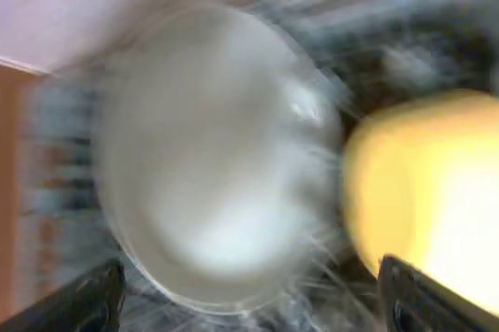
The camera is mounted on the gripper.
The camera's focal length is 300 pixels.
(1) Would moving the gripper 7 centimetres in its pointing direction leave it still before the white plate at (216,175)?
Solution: yes
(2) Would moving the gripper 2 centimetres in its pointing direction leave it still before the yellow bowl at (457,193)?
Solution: yes
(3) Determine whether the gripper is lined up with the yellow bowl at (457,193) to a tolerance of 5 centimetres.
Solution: no
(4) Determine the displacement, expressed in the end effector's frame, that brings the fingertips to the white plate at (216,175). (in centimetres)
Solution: In the end effector's own frame, reaching the white plate at (216,175) takes a move of 3.2 centimetres left, 5.1 centimetres down and 16.3 centimetres forward.
